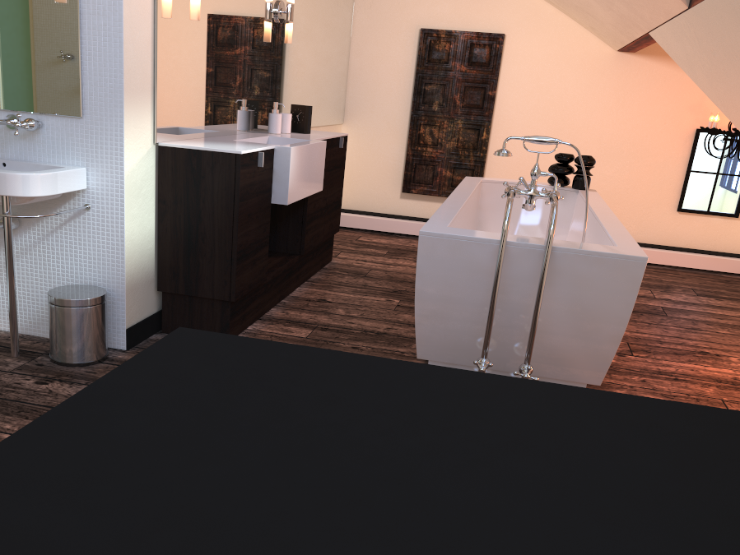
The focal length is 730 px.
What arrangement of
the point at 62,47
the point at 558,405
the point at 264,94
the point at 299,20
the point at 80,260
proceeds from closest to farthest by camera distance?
the point at 558,405 < the point at 62,47 < the point at 80,260 < the point at 264,94 < the point at 299,20

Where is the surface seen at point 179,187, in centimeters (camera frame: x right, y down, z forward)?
(-80, -38, 306)

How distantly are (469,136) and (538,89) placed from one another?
2.08 feet

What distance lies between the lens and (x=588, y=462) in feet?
2.53

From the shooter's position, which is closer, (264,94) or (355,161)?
(264,94)

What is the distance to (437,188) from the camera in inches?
236

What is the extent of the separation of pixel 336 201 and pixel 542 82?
83.4 inches

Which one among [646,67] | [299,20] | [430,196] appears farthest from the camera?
[430,196]

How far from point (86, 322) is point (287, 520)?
2396mm

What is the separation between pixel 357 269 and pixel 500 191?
1.03 m

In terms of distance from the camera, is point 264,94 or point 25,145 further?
point 264,94

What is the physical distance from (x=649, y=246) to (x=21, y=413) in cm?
476

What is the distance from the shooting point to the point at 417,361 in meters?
3.20

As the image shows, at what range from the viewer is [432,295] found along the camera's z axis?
277 centimetres

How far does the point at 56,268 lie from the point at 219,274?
66 centimetres

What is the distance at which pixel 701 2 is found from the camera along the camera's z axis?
9.36ft

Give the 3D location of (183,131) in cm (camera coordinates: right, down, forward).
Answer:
(-83, -65, 323)

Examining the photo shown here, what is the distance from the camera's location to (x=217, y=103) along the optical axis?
356 cm

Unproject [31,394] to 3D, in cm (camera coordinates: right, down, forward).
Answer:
(-120, 41, 256)

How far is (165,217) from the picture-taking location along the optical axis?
3.10 m

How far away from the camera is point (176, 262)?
3.15 meters

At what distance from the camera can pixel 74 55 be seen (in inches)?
107

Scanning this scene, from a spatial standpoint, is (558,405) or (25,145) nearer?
(558,405)
